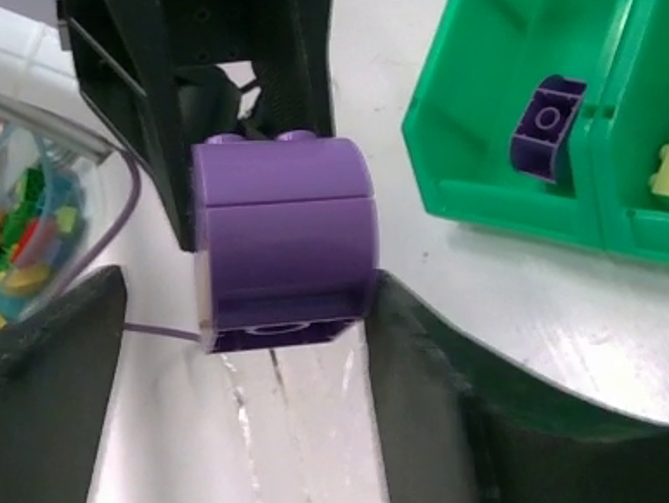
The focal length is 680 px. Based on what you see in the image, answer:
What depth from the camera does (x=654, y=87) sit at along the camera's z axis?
34.5 centimetres

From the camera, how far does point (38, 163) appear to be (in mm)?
882

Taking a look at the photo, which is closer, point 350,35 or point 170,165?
point 170,165

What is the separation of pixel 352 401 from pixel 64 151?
0.575m

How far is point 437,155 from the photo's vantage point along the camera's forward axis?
43.6 centimetres

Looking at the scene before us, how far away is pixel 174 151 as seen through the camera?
0.522ft

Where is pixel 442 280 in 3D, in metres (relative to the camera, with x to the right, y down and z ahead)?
(0.071, 0.018, 0.464)

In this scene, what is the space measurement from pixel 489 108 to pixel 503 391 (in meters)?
0.399

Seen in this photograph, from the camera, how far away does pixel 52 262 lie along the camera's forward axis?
0.812 metres

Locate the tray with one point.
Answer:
[479,174]

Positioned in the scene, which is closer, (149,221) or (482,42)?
(482,42)

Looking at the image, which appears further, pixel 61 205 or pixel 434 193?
pixel 61 205

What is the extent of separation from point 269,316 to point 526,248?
0.324 m

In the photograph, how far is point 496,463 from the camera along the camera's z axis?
0.211 feet

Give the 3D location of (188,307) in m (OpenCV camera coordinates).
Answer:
(-0.139, 0.053, 0.642)

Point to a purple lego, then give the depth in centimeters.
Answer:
(550, 125), 40.2 centimeters

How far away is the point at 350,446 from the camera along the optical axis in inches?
18.12

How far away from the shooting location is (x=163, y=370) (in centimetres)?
63.8

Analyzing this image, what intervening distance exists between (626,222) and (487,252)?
0.111 m
